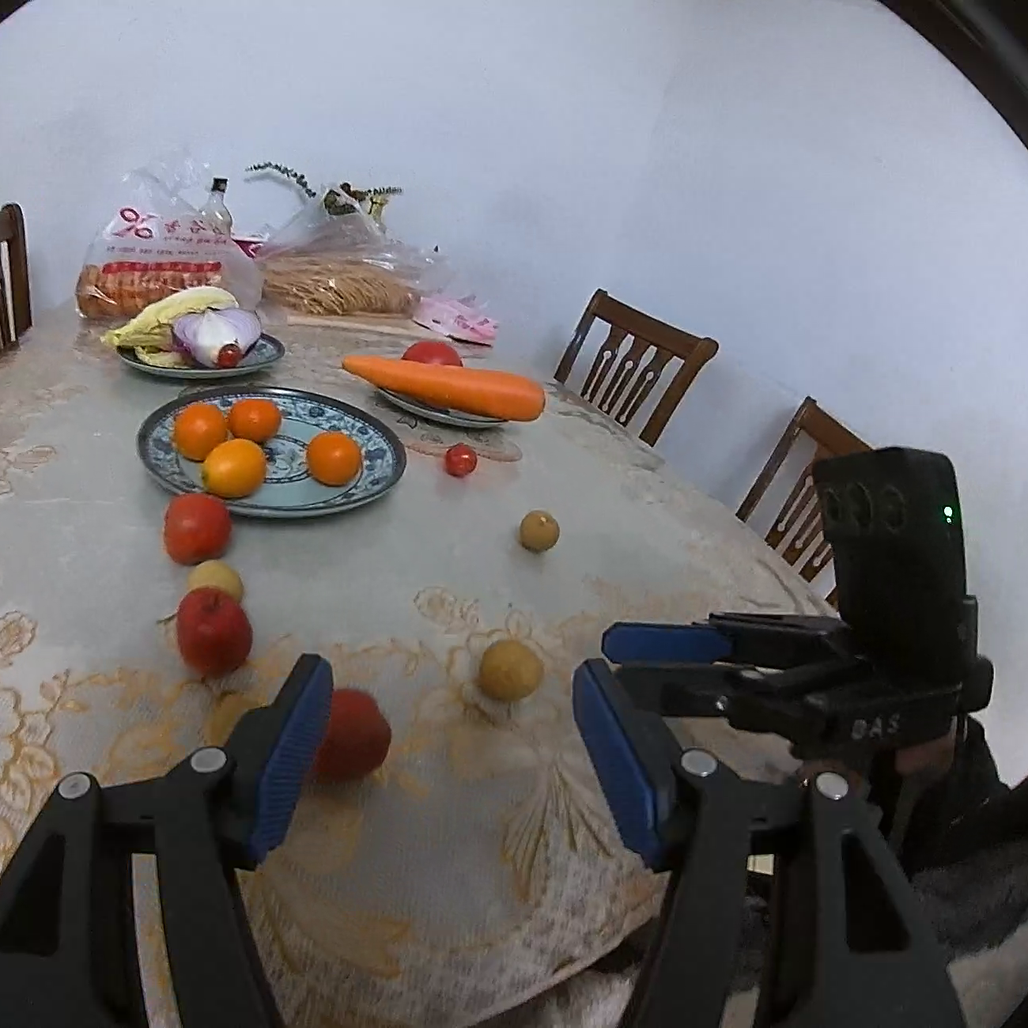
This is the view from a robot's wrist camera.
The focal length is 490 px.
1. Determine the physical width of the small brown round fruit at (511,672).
1.0 inches.
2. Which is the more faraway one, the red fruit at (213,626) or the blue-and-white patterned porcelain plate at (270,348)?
The blue-and-white patterned porcelain plate.
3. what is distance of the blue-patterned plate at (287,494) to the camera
10.6 inches.
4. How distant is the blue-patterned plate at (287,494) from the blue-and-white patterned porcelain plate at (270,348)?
10.9 inches.
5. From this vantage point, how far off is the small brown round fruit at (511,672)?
7.3 inches.
